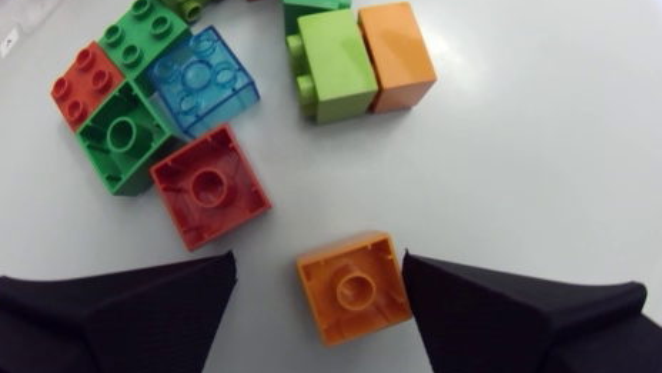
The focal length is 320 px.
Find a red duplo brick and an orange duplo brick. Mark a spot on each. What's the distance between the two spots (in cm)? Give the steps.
Red duplo brick: at (92, 79), depth ≈ 10.0 cm
Orange duplo brick: at (351, 279), depth ≈ 10.7 cm
Gap in the image plane ≈ 12.4 cm
Depth gap = 10.7 - 10.0 = 0.7 cm
Distance = √(gap in the image plane² + depth gap²) = √(12.4² + 0.7²) = 12.4 cm
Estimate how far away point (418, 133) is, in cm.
12.8
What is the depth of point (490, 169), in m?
0.129
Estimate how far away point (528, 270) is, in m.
0.126
